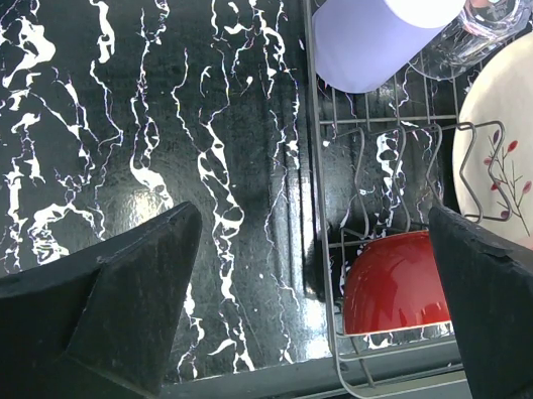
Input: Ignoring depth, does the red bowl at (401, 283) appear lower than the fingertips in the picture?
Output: yes
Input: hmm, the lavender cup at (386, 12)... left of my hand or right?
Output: right
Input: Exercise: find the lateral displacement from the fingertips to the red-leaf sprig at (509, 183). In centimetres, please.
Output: 15.9cm right
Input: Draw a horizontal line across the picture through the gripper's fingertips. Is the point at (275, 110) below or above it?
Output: above
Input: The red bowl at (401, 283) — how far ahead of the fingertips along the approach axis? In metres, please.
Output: about 0.025m
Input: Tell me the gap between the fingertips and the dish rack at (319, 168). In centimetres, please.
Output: about 21.2cm
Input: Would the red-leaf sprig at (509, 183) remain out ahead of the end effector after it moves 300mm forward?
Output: no
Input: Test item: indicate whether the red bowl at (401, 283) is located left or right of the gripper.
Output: right
